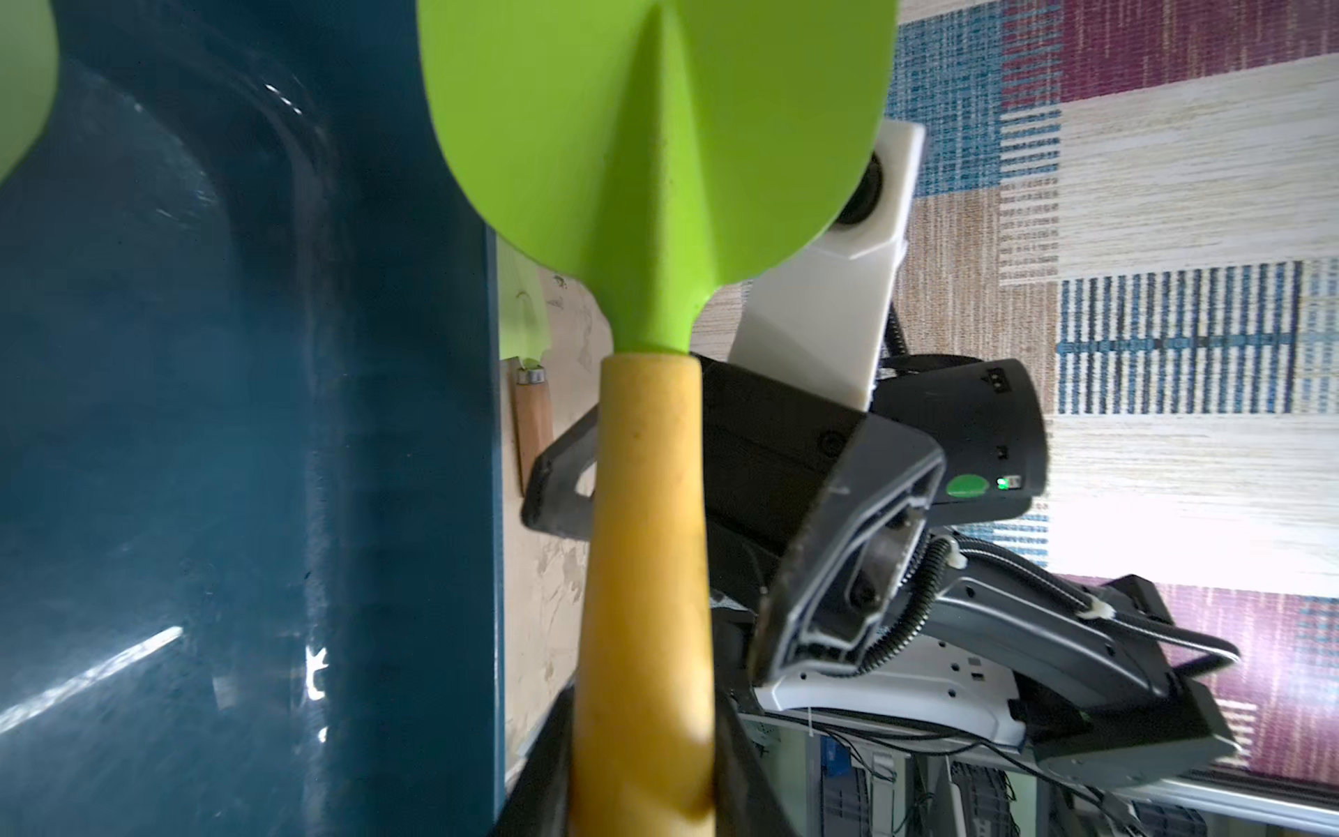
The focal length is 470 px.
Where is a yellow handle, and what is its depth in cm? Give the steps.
Pixel: (644, 716)
Edges: (585, 595), (708, 595)
Apparent size = 708 - 585 = 123 px
Actual size ≈ 1.9 cm
Distance from the camera = focal length · actual size / apparent size = 470 · 1.9 / 123 = 7.3 cm
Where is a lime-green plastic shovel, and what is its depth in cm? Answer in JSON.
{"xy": [657, 137], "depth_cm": 7.1}
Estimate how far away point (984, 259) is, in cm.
57.2
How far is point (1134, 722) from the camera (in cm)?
29.3
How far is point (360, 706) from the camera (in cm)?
19.1
